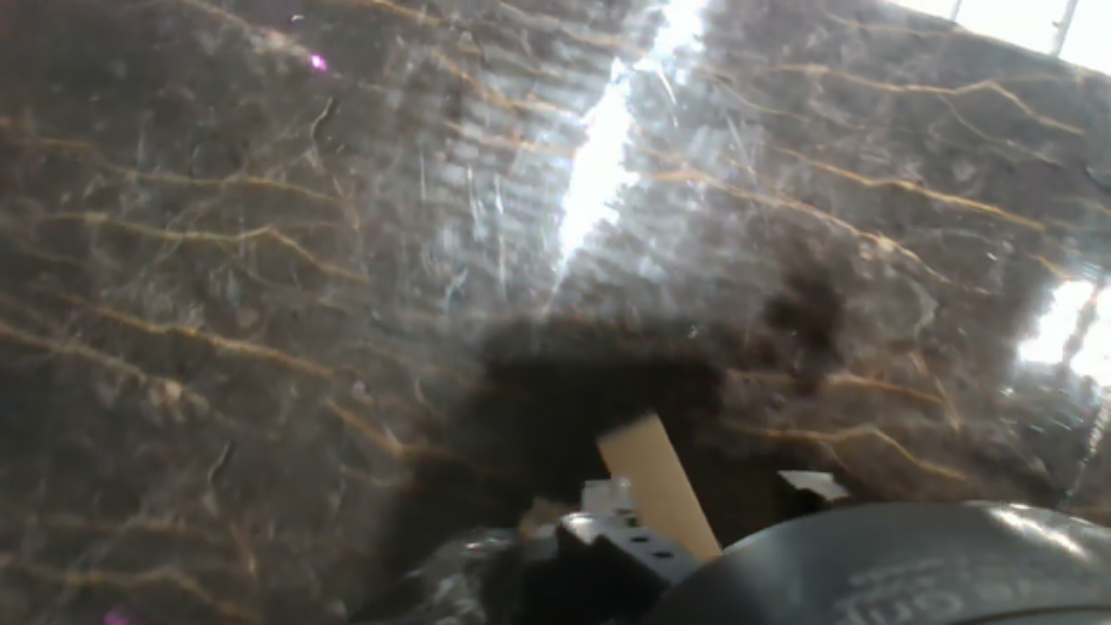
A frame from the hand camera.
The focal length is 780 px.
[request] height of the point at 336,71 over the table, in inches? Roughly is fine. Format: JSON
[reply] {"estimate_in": 0}
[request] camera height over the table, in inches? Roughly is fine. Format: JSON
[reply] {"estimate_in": 13}
